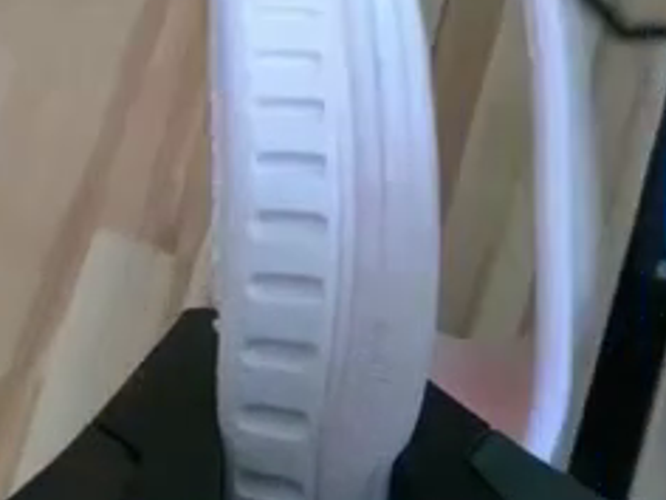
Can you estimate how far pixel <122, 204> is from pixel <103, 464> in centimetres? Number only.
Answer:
21.5
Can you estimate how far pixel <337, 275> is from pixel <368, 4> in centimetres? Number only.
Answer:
2.2
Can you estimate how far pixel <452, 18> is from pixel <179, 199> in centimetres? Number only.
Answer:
16.1
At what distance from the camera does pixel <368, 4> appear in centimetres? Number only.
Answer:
7.3
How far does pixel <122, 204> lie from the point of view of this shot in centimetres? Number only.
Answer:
27.4
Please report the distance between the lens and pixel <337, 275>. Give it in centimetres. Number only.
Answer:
7.0
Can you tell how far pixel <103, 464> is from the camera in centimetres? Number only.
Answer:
6.7
